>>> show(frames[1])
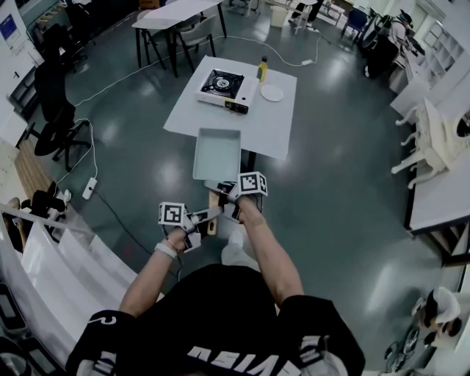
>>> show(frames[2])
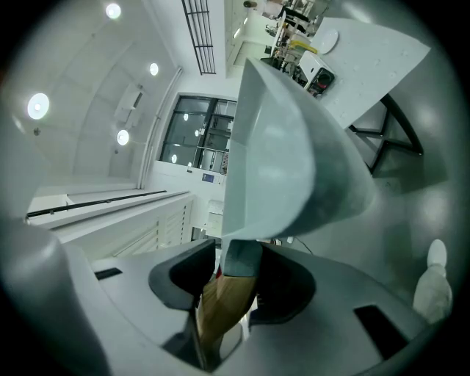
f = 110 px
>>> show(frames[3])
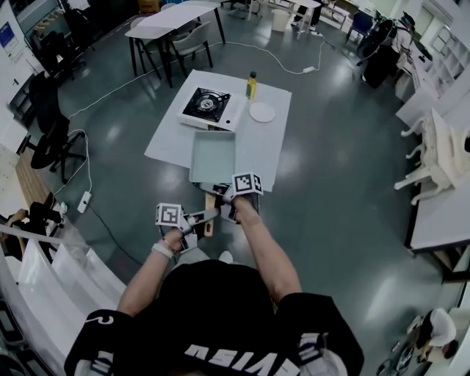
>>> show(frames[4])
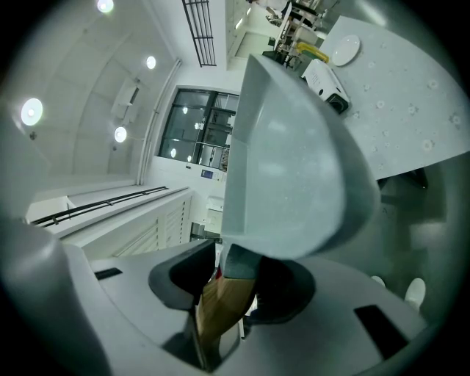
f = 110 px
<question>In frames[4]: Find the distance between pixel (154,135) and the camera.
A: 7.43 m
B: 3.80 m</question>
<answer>B</answer>
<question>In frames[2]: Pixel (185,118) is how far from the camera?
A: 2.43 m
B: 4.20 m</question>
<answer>B</answer>
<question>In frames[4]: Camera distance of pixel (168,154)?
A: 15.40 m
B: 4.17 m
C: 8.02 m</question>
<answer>B</answer>
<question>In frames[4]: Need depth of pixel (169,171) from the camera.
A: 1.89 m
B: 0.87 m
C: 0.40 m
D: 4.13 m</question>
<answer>D</answer>
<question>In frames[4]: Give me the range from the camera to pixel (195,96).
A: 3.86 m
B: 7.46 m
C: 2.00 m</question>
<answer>A</answer>
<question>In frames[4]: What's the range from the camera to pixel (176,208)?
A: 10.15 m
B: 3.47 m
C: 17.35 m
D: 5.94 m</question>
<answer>B</answer>
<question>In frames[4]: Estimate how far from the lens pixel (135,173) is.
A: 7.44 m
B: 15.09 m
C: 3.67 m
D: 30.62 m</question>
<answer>C</answer>
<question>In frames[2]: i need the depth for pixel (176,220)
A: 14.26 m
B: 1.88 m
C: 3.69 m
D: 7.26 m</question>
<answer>C</answer>
